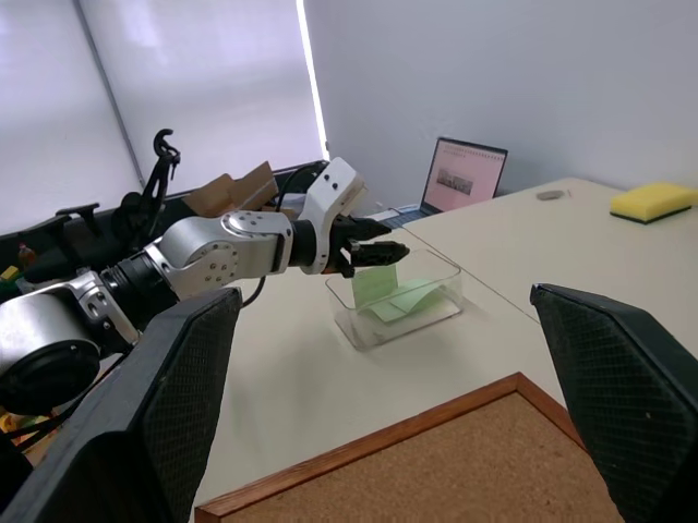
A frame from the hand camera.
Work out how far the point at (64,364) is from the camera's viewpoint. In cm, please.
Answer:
approx. 27.5cm
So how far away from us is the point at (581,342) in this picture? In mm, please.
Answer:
approx. 82mm
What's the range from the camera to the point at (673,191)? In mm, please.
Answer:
approx. 669mm
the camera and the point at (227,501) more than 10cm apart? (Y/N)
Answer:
Y
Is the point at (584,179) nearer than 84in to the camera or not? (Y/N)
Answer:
Y
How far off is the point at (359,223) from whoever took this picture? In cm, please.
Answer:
approx. 44.7cm
